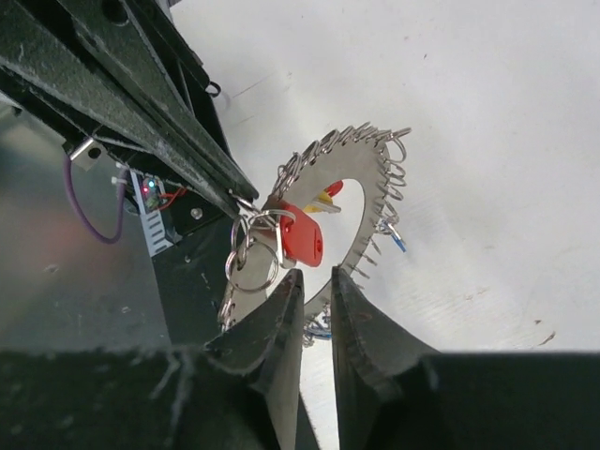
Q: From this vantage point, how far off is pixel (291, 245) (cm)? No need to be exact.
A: 18 centimeters.
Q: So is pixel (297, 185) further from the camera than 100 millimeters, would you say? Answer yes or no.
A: Yes.
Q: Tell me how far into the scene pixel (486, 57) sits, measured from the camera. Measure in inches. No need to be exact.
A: 17 inches.
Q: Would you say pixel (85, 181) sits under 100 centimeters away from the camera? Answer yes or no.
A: Yes.
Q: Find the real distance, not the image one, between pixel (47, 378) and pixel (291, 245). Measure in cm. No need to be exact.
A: 15 centimeters.
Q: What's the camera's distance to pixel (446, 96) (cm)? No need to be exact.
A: 43 centimeters.
